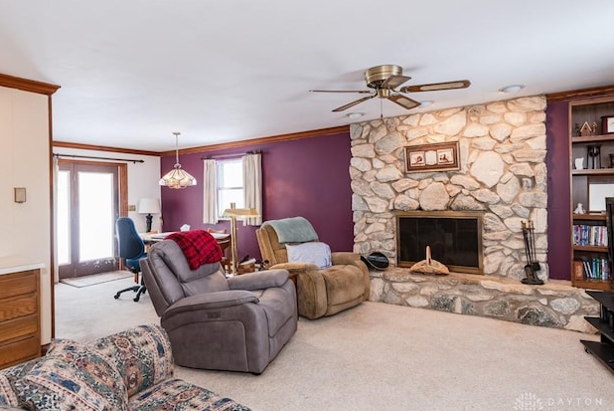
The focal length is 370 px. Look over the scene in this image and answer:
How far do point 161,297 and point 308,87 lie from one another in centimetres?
222

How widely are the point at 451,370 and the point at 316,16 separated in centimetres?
258

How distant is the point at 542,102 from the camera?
3.83 meters

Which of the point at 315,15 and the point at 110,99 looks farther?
the point at 110,99

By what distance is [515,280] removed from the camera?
398 cm

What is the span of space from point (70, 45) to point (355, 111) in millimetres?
2945

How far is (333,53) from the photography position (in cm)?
262

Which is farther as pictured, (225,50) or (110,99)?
(110,99)

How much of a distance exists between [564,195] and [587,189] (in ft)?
0.68

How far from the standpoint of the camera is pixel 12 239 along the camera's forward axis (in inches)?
117

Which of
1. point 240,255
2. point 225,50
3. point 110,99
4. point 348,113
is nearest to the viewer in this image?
point 225,50

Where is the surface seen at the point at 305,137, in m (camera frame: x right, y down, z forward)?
(-0.02, -1.05, 5.70)

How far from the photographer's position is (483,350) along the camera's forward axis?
9.96 feet

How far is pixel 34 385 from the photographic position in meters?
1.13

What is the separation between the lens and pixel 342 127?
17.3 ft

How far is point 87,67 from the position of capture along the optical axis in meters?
2.79

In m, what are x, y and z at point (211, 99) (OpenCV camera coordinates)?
(-0.98, -1.09, 3.74)

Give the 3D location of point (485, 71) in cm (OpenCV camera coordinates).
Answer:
(150, -113, 310)

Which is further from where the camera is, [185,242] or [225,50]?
[185,242]

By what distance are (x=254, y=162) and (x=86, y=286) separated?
10.7 feet

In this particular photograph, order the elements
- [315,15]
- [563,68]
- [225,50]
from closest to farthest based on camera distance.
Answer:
[315,15] < [225,50] < [563,68]

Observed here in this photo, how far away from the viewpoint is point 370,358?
2.92 metres

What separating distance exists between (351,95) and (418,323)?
2.42m
